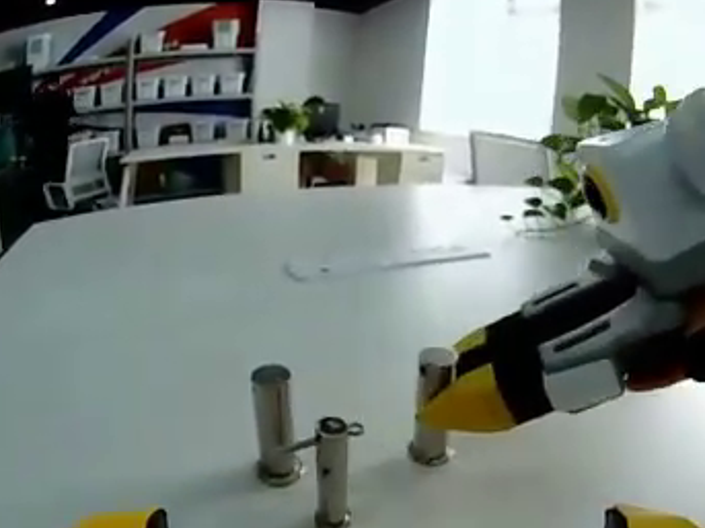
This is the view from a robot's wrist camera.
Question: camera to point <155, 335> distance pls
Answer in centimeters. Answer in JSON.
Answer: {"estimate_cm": 35.6}

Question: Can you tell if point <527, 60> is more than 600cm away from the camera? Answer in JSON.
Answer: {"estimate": false}

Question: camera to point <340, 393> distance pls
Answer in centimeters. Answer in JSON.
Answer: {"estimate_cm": 29.0}

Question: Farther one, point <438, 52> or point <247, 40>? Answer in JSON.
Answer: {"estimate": "point <247, 40>"}

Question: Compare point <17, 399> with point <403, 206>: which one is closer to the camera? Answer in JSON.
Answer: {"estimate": "point <17, 399>"}

